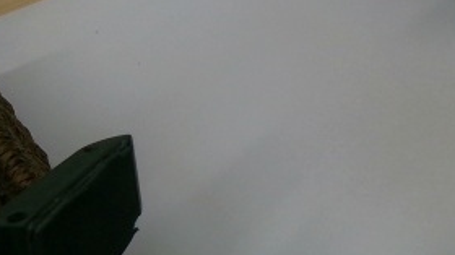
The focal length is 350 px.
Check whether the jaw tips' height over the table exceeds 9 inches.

No

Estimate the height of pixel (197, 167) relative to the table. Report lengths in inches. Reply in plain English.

It's 0.0 inches up.

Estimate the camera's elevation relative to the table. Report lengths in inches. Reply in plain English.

It's 8.6 inches up.

